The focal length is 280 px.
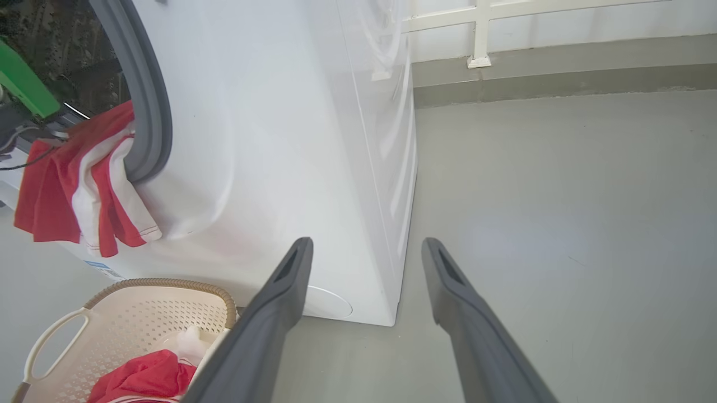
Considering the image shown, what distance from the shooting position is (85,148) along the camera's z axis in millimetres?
270

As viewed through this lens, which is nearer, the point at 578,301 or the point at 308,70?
the point at 308,70

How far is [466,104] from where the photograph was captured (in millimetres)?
804

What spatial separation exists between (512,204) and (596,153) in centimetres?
23.8

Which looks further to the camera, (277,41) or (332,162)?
(332,162)

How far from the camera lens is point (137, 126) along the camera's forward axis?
22.8cm

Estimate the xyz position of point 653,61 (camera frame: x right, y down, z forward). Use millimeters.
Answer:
(753, -356, 655)

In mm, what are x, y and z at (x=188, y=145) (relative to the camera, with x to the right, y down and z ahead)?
(-147, -47, 233)

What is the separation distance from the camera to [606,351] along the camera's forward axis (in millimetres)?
334

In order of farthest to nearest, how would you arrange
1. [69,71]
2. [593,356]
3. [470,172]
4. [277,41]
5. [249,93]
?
1. [470,172]
2. [69,71]
3. [593,356]
4. [249,93]
5. [277,41]

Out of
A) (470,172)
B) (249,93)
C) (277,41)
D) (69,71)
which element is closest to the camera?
(277,41)

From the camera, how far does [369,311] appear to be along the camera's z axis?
1.138ft

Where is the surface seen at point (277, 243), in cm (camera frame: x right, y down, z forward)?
(-8.2, 4.4, 27.9)

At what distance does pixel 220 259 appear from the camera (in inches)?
13.02

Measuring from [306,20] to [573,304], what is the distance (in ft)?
1.57

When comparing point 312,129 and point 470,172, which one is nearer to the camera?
point 312,129

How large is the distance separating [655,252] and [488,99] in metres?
0.54

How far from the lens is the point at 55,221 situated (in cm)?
28.3

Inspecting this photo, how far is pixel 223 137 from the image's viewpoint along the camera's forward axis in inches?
8.13

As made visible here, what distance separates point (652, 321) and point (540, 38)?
824mm

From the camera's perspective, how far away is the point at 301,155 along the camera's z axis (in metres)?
0.19

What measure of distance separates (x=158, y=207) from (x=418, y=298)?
367 mm

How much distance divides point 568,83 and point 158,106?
906 mm
